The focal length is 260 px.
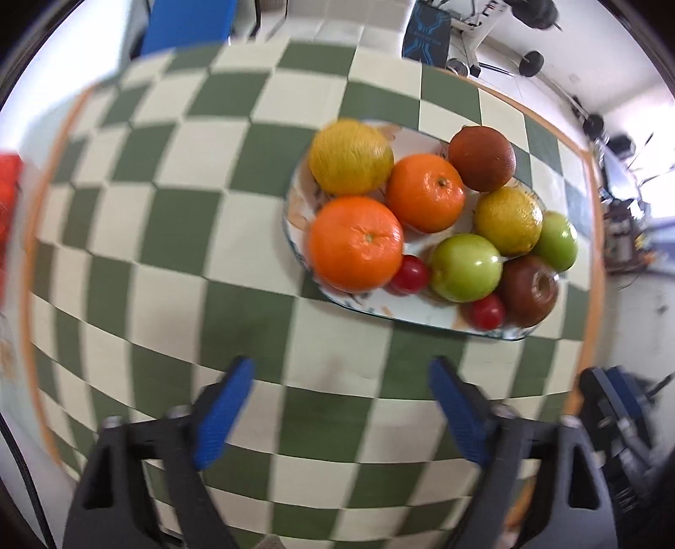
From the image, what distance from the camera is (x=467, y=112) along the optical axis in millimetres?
220

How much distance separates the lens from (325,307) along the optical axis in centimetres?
20.4

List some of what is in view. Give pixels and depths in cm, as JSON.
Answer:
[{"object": "plate", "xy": [430, 315], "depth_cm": 18.9}, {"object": "checkered tablecloth", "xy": [169, 237], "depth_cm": 18.8}]

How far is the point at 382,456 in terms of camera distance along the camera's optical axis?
0.694 ft

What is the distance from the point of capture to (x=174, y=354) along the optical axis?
0.189 m

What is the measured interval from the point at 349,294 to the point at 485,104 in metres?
0.293

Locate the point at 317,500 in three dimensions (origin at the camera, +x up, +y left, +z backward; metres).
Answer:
(-0.226, 0.024, -0.204)

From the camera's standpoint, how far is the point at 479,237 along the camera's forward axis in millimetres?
170

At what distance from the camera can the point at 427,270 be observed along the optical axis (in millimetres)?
186

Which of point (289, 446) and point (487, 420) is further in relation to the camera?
point (289, 446)

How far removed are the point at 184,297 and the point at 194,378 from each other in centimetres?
7.1

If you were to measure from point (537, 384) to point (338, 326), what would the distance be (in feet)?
0.860

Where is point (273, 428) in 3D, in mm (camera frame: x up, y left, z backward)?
(-125, 58, -200)

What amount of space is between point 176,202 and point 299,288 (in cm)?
13.7

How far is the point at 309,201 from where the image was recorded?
17.8cm

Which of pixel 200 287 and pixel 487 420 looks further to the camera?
pixel 200 287

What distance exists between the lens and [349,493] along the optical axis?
208 mm

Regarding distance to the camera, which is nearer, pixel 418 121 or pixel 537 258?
pixel 537 258
